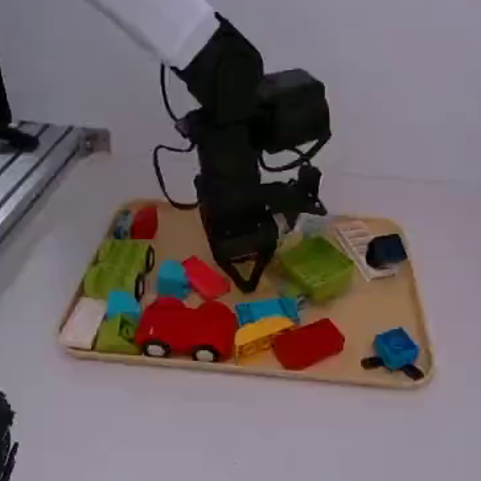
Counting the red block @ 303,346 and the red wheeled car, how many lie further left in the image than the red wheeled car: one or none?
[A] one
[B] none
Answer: B
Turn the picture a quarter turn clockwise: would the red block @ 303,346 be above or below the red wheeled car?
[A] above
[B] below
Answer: B
